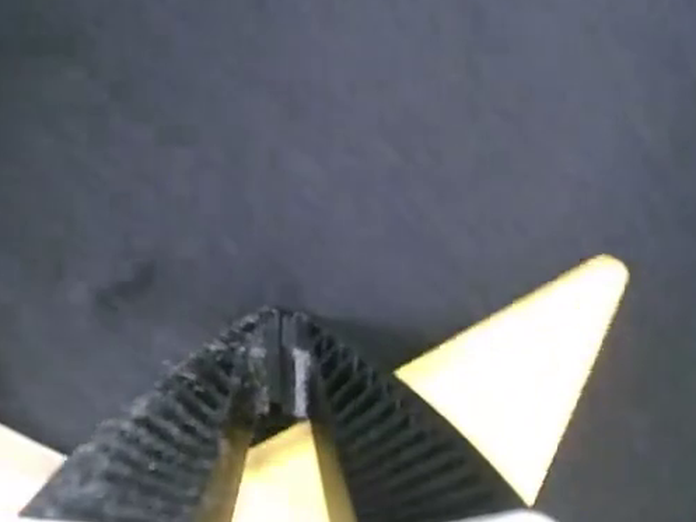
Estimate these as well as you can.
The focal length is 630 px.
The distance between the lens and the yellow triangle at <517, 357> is 11 cm.
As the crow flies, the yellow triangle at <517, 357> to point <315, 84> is 6 cm.
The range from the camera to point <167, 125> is 10 cm.
